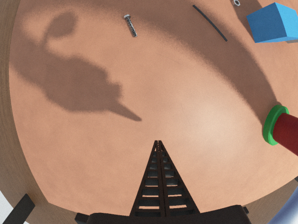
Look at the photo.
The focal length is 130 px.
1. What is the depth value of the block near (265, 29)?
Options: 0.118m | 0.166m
0.118m
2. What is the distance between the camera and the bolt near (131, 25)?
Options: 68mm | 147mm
147mm
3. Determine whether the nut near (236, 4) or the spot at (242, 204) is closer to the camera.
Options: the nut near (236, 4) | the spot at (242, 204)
the nut near (236, 4)
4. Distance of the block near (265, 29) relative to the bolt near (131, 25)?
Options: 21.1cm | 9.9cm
21.1cm
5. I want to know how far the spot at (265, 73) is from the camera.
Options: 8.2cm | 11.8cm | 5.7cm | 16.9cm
16.9cm
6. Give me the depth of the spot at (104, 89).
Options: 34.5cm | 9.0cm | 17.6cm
17.6cm
